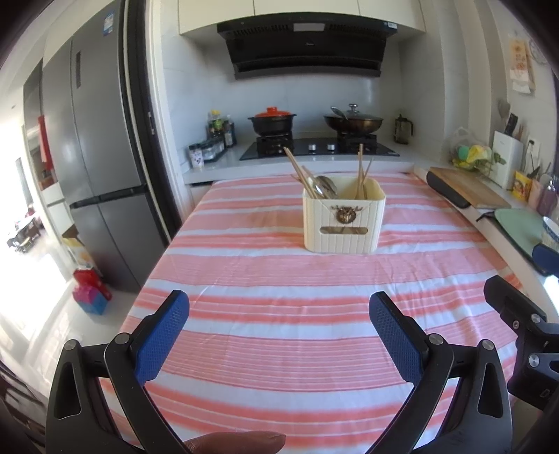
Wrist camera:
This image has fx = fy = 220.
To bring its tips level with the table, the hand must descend 19.3 centimeters.
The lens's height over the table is 29.5 centimeters.
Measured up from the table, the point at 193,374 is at 0.0 centimeters.
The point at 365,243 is 2.6 centimeters above the table.
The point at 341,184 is 10.4 centimeters above the table.
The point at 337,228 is 6.0 centimeters above the table.
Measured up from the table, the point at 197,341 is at 0.0 centimeters.
